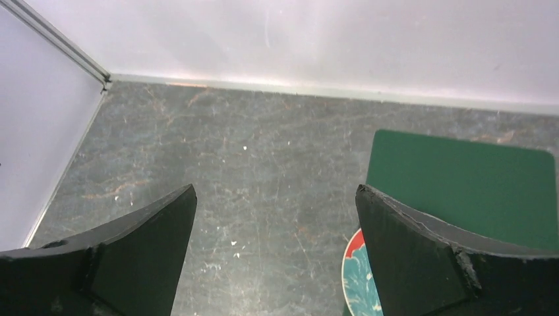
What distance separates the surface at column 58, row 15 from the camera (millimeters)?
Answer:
About 658 mm.
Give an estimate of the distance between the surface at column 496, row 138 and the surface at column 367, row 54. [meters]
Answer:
About 0.284 m.
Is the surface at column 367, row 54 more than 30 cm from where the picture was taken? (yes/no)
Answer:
Yes.
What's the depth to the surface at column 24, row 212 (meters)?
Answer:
About 0.713 m.
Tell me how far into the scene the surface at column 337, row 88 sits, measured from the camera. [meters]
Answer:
About 0.635 m.
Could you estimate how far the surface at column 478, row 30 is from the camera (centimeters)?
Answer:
About 43.5 cm.
